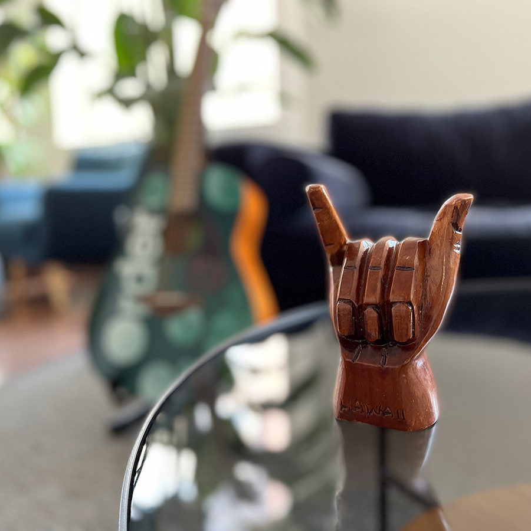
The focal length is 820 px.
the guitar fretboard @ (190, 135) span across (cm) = 5.2
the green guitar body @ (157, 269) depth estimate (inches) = 64.3
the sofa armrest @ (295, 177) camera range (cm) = 199.6
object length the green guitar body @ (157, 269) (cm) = 49.0
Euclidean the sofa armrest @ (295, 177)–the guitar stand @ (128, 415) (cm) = 69.9
